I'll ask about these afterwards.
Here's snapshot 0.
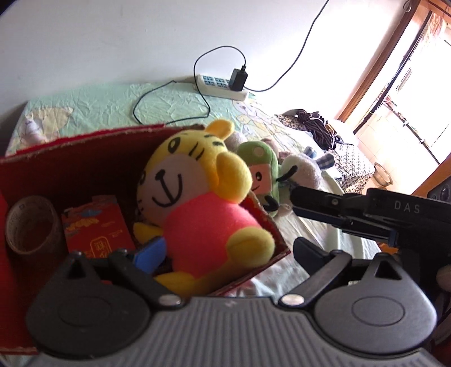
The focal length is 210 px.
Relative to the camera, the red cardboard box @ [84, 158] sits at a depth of 0.19 meters.
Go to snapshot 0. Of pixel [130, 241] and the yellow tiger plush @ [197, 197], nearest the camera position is the yellow tiger plush @ [197, 197].
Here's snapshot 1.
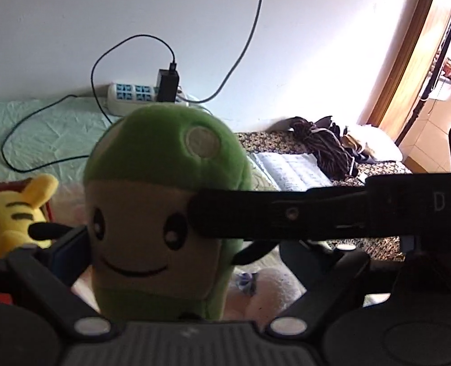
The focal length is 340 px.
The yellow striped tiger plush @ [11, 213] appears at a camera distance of 0.20 meters.
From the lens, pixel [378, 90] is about 1.31 meters away.
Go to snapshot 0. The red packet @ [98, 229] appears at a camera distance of 0.21 meters.
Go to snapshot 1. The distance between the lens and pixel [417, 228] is 0.10 meters.
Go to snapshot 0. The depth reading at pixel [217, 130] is 0.22 meters.
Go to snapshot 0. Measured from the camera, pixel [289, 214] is 0.41 meters away.
